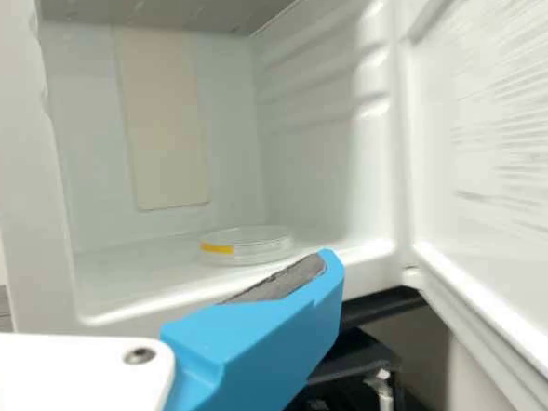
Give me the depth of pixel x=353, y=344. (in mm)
369 millimetres

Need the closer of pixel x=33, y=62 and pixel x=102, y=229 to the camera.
pixel x=33, y=62

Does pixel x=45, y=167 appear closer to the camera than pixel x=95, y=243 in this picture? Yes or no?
yes

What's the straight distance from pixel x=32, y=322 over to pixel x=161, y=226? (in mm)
289 millimetres

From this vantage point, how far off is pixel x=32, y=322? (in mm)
256 millimetres

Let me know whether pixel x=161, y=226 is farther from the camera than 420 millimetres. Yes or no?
yes

